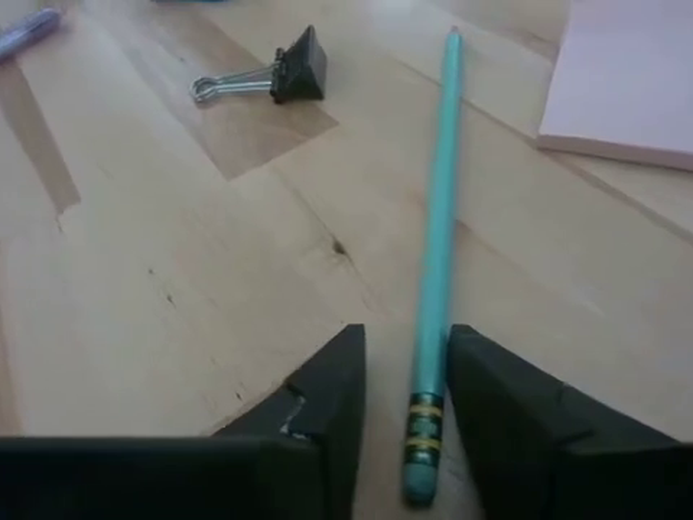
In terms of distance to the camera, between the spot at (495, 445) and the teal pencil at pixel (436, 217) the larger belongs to the teal pencil at pixel (436, 217).
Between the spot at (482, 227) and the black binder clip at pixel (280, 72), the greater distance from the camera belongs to the black binder clip at pixel (280, 72).
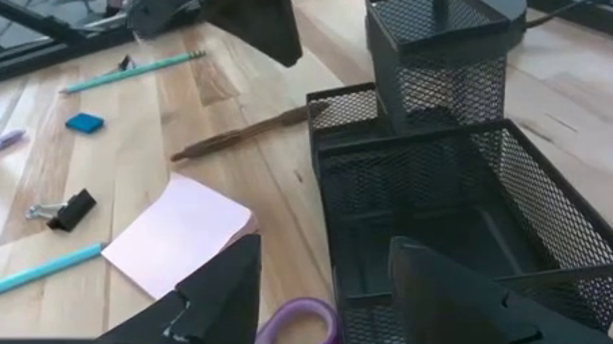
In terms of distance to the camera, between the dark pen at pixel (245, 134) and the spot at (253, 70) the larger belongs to the spot at (253, 70).
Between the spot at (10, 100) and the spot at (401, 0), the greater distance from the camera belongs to the spot at (10, 100).
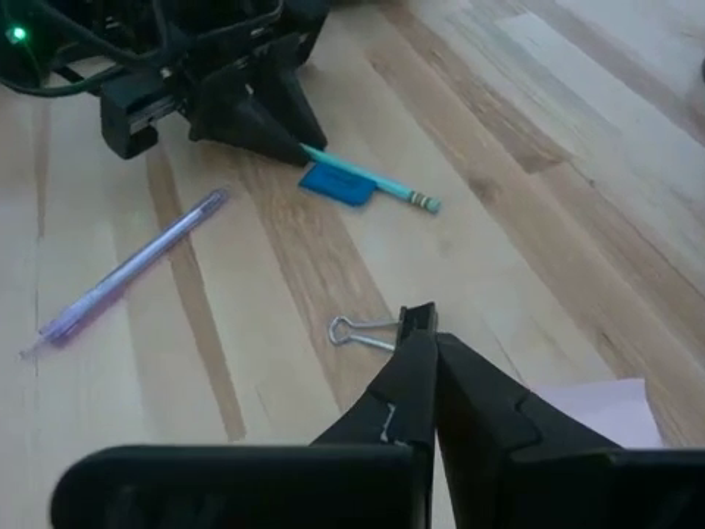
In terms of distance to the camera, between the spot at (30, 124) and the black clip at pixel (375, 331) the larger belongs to the spot at (30, 124).
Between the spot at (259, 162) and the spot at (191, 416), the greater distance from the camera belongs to the spot at (259, 162).
